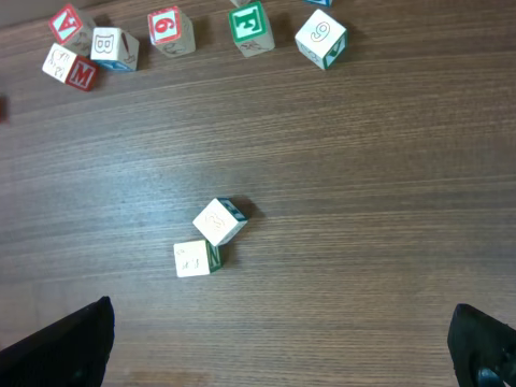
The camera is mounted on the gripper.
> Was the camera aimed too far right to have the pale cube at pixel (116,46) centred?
yes
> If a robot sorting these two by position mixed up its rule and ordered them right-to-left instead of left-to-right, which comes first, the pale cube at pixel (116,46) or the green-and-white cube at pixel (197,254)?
the green-and-white cube
